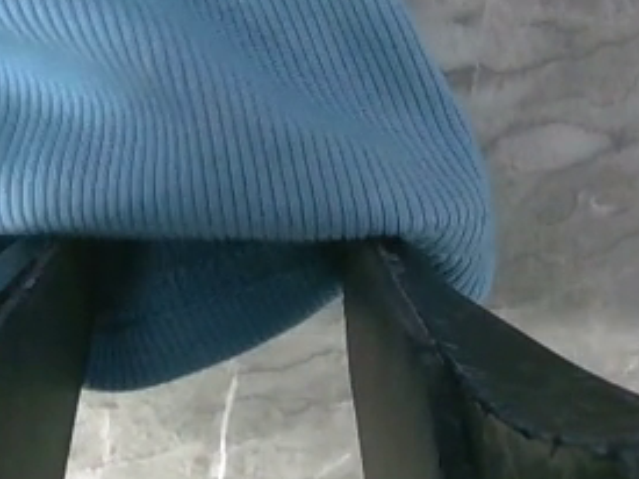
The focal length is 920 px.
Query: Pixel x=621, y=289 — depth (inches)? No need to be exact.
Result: 6 inches
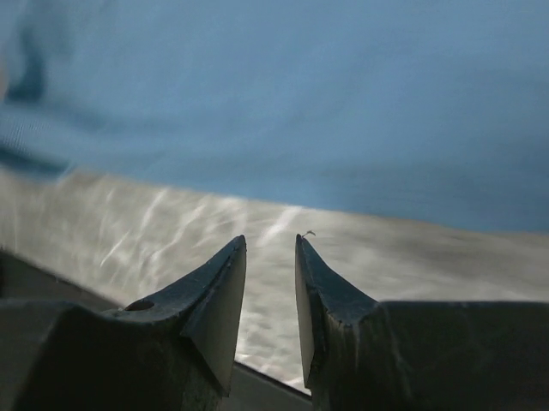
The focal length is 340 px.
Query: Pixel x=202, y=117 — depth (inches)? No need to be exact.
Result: 8 inches
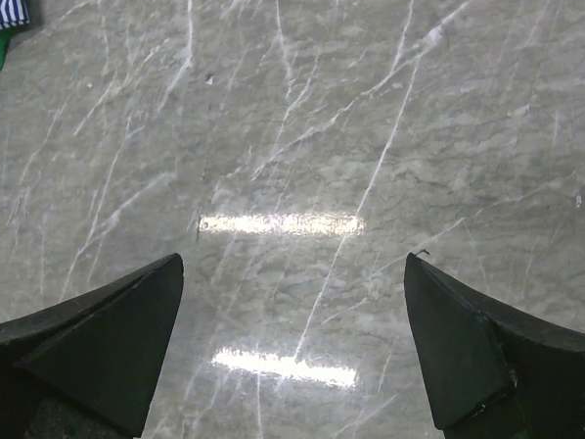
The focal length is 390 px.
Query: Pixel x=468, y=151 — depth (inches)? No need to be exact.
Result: 13 inches
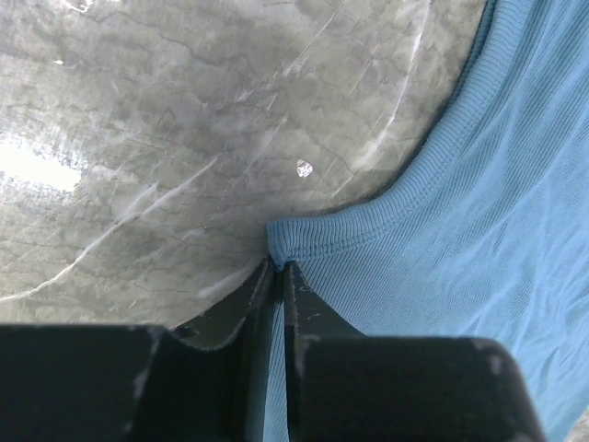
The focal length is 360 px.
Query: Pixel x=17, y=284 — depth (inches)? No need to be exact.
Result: 5 inches
